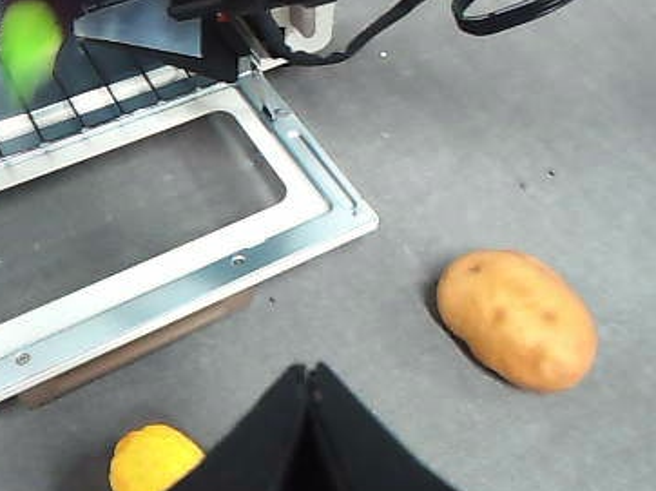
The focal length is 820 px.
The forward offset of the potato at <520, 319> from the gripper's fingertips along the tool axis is 283 millimetres.
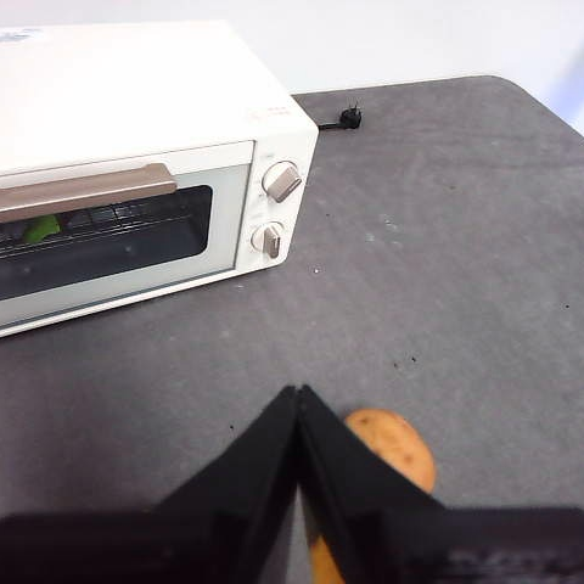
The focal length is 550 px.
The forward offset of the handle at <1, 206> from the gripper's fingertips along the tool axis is 263 millimetres.
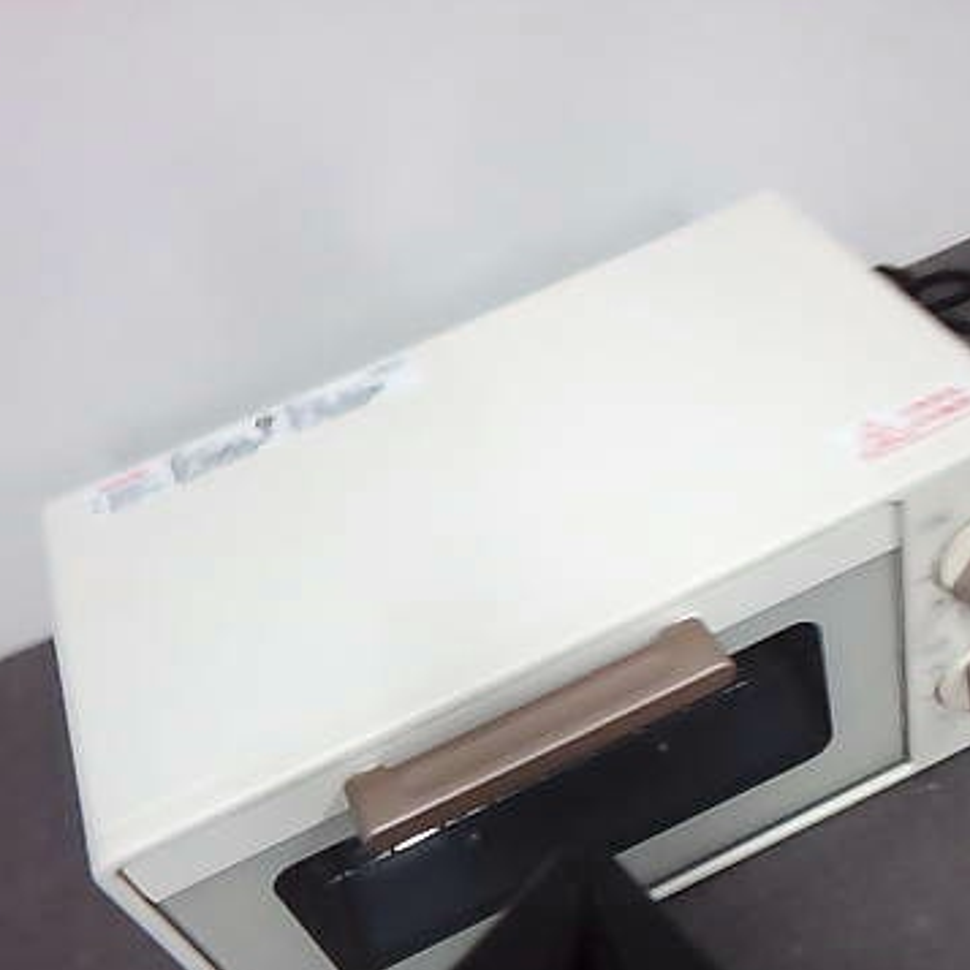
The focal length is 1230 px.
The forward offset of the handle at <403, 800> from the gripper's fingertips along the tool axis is 251 millimetres.
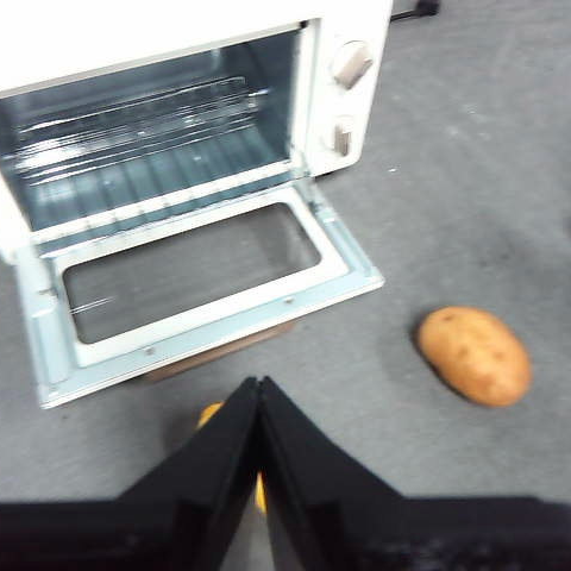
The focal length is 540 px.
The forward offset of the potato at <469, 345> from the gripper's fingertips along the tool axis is 275 millimetres.
